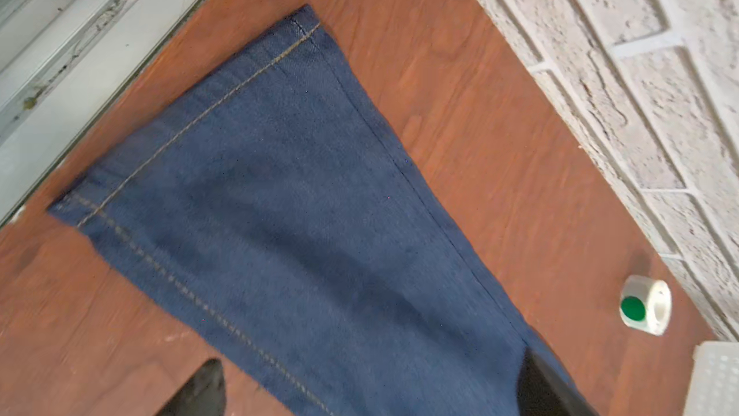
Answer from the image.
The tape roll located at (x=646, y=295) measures 5.8 cm across.
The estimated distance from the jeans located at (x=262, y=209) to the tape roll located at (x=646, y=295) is 41.5 cm.
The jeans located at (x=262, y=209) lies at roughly 22.2 cm from the camera.
